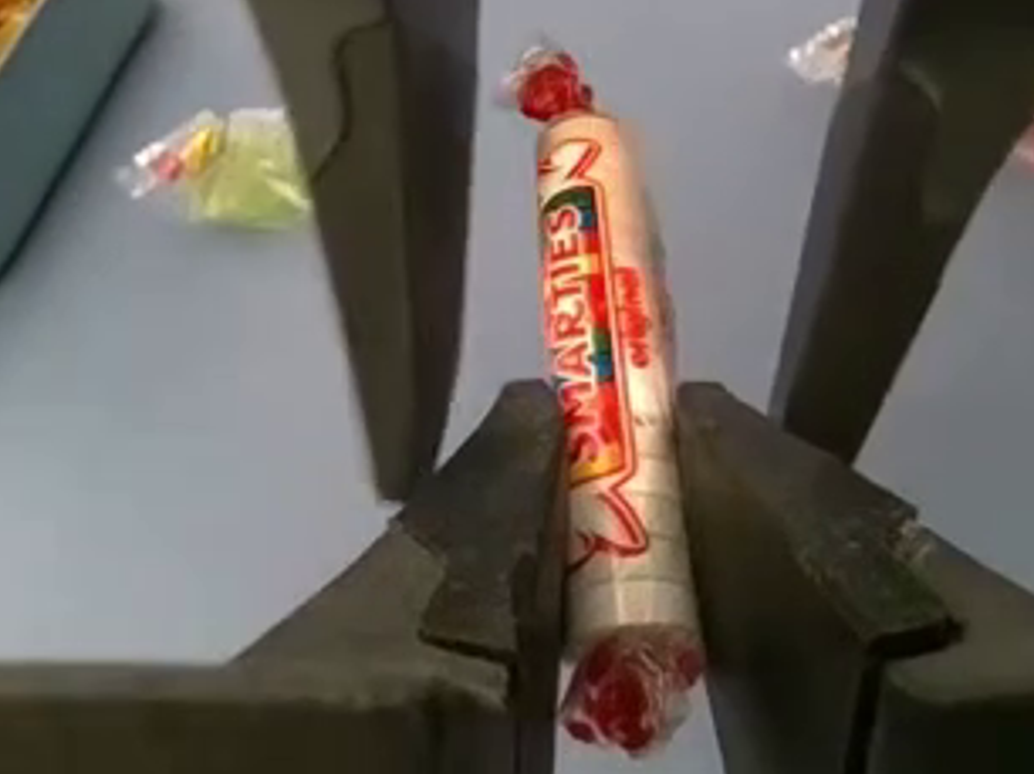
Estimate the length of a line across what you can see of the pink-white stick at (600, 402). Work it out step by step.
True size ≈ 1.1 cm
Opposite edges: (558, 406), (673, 397)
Size in the image = sqrt((673 - 558)^2 + (406 - 397)^2) = 115 px
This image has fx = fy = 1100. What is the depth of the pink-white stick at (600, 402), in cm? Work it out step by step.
Depth = focal length * true size / size in the image = 1100 * 1.1 / 115 = 10.5 cm
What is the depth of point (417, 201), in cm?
11.3
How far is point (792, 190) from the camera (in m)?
0.198
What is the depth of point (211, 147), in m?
0.263
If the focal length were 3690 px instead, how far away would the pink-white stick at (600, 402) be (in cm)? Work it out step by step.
Depth = focal length * true size / size in the image = 3690 * 1.1 / 115 = 35.3 cm
